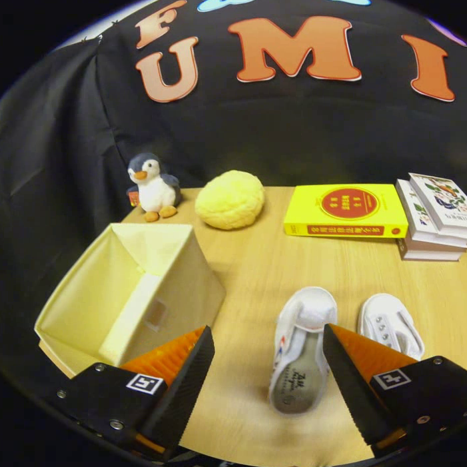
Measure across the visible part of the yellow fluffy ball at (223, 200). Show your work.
True size ≈ 16.0 cm
Edges: (194, 200), (264, 200)
Size in the image = 264 - 194 = 70 px
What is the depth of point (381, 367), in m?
0.08
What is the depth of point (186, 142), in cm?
72.7
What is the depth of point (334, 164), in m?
0.62
